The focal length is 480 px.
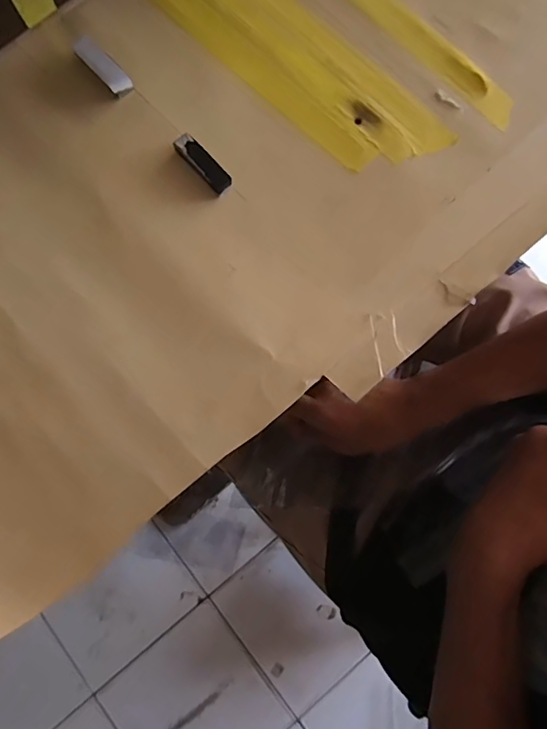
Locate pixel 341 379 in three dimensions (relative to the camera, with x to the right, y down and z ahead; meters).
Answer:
(0.032, 0.007, 0.228)

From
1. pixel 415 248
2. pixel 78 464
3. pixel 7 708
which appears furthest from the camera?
pixel 7 708

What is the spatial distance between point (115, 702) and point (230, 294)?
1.212 m

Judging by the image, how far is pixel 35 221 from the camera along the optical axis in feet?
0.820

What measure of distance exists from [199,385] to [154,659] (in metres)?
1.117

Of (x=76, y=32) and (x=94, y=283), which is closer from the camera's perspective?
(x=94, y=283)

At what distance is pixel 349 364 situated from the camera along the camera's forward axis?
0.758ft

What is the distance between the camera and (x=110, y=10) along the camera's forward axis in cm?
28.2

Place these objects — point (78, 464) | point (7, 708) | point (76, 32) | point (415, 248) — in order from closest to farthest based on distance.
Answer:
point (78, 464) → point (415, 248) → point (76, 32) → point (7, 708)

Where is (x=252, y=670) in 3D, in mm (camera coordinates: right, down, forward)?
(-46, 682, 1080)

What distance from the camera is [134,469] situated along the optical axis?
221 millimetres

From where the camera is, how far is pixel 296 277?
0.245 meters

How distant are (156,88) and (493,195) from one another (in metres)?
0.192

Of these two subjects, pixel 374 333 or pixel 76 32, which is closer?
pixel 374 333

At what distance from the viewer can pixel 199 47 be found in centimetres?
27.6

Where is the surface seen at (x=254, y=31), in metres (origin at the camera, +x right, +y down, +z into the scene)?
(-0.011, -0.191, 0.278)

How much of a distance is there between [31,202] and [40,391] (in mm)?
101

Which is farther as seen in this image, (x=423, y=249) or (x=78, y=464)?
(x=423, y=249)

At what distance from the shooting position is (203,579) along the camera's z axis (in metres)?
1.113

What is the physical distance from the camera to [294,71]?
0.273 meters

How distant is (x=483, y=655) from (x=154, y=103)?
0.374 metres

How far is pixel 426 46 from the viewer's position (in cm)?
27.7

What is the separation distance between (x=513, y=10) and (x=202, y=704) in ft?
4.225
